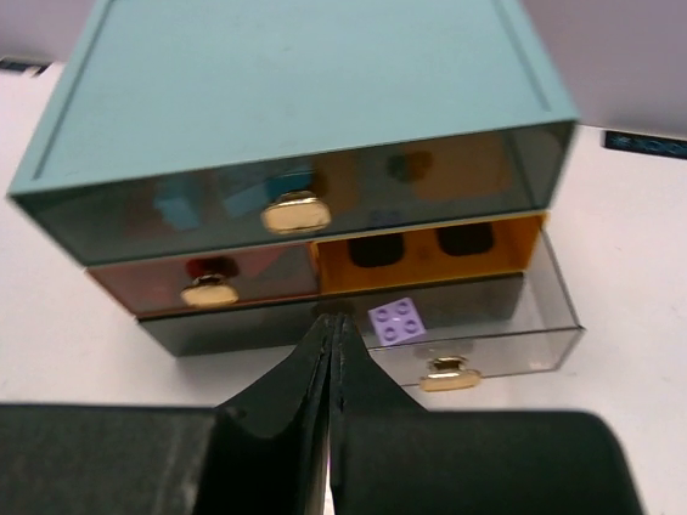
> How far does the camera sit from the red brick at (208,269)? Roughly is fine.
35cm from the camera.
> Check whether the distance from the camera to the surface at (331,45) is below 17cm. Return a boolean.
False
> Given the surface at (666,128) and the surface at (179,228), return the one closer to the camera.
It looks like the surface at (179,228) is nearer.
